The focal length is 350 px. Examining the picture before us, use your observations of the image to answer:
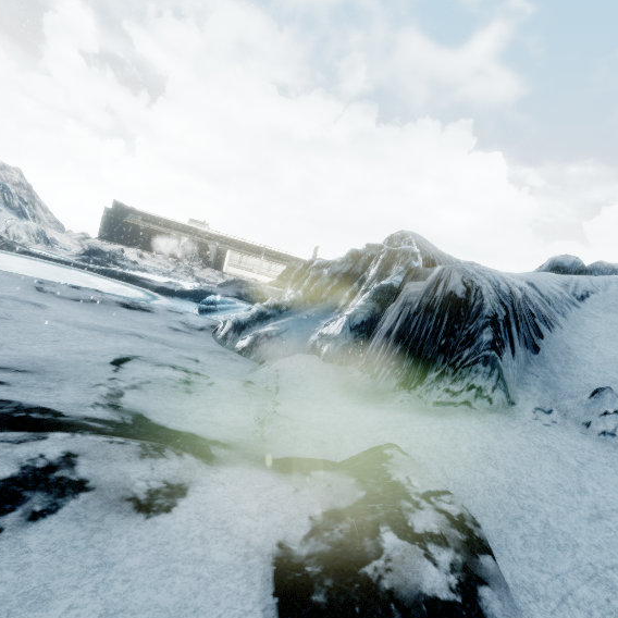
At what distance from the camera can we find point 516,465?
12.1 feet

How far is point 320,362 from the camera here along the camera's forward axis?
774 centimetres

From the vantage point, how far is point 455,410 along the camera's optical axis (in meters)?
4.90

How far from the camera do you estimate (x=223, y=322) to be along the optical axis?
10424mm

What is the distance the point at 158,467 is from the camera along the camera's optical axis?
2888 mm

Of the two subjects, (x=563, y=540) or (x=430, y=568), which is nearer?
(x=430, y=568)

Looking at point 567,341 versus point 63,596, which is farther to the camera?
point 567,341

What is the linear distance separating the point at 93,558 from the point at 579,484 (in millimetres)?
4245

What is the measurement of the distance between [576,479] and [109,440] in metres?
4.54

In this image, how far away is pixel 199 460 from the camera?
10.6ft

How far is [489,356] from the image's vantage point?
5.20 m

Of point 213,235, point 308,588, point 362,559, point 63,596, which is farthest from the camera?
point 213,235

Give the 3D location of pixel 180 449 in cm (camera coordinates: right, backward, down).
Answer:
(-122, -328, 134)

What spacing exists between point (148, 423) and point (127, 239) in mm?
41743

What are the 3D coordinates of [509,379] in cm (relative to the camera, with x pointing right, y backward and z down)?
(303, -516, 107)

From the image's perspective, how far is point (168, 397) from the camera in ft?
16.3

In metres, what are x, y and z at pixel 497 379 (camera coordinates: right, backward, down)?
(2.74, -4.97, 1.02)

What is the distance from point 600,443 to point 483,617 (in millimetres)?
3040

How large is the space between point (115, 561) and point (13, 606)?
470 millimetres

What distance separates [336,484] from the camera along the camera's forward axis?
3.27 m

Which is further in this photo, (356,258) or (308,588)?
(356,258)

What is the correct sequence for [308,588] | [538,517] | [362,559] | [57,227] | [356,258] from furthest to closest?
[57,227], [356,258], [538,517], [362,559], [308,588]

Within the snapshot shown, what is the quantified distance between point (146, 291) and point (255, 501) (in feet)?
54.7
